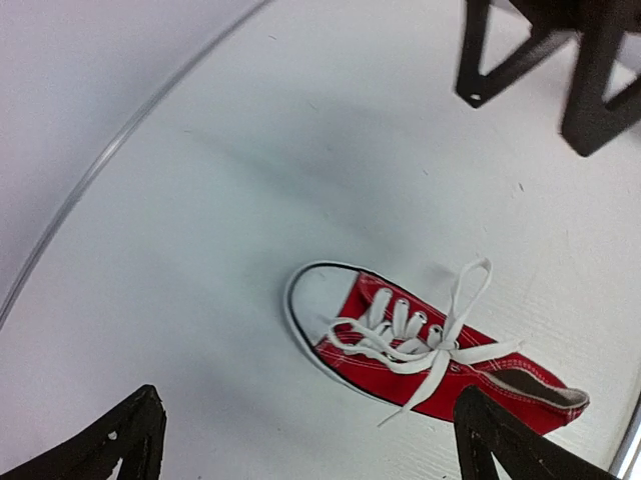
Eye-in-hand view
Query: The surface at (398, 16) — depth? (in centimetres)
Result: 45.1 cm
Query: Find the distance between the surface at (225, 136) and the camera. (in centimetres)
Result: 40.0 cm
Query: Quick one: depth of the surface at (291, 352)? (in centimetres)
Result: 28.4 cm
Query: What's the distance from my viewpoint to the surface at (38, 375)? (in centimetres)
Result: 31.4 cm
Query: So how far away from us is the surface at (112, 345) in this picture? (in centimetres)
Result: 31.4 cm
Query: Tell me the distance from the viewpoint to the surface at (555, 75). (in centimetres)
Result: 35.8 cm
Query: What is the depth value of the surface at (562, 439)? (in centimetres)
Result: 20.4 cm
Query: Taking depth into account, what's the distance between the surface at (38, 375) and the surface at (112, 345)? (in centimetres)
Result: 14.8 cm
